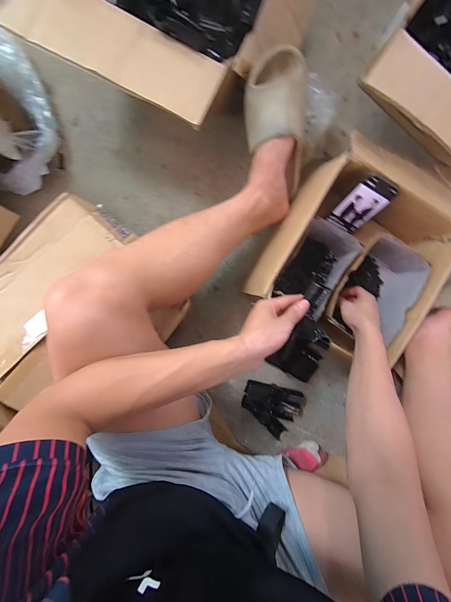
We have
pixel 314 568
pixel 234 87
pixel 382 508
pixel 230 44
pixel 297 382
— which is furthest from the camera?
pixel 297 382

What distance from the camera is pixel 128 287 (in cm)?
36.0

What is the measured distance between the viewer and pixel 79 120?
1.795ft

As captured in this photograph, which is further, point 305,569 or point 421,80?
point 421,80

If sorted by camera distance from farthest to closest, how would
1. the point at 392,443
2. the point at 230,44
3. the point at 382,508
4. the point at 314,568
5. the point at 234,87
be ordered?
the point at 234,87, the point at 230,44, the point at 314,568, the point at 392,443, the point at 382,508

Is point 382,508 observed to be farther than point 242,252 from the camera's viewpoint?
No

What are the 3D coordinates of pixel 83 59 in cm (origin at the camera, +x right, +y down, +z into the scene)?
(-20.2, -34.5, 38.6)

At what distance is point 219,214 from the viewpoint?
1.531ft

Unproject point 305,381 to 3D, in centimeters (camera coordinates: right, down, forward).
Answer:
(18.4, 18.6, 62.1)

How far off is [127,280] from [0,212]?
0.341m

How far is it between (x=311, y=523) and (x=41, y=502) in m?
0.428

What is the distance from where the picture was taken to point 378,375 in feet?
1.434

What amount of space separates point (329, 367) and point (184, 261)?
1.474ft

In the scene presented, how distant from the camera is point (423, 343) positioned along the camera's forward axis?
558mm

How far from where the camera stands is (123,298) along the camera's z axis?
0.354m

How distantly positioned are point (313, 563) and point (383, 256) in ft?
1.942

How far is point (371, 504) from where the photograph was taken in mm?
331

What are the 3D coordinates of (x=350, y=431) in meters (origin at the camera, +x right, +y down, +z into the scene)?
(0.190, 0.198, 0.411)

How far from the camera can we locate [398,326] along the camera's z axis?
0.547m

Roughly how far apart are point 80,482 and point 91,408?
0.245 ft

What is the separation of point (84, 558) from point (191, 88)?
1.842 ft

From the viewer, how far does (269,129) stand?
1.579 feet

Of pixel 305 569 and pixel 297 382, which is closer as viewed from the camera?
pixel 305 569
